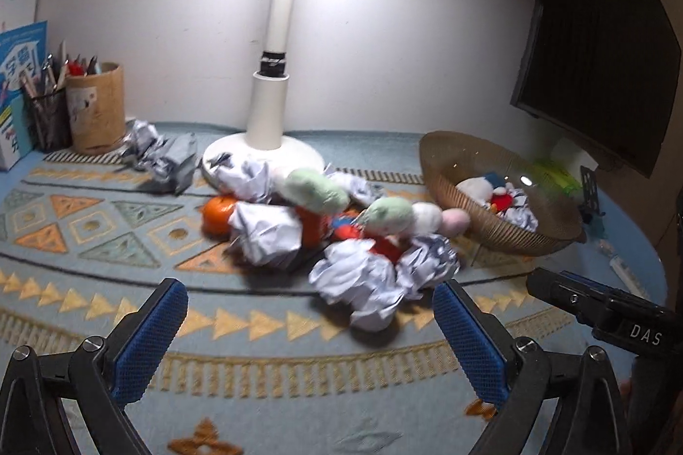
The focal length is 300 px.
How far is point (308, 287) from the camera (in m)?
0.242
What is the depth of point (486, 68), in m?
0.433
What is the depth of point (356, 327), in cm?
21.4
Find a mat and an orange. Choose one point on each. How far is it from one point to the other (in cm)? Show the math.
Mat: at (84, 221), depth: about 24.9 cm
Orange: at (219, 215), depth: about 26.2 cm
Difference across the image: about 15.7 cm
Depth difference = 26.2 - 24.9 = 1.3 cm
Distance = sqrt(difference across the image^2 + depth difference^2) = sqrt(15.7^2 + 1.3^2) = 15.8 cm
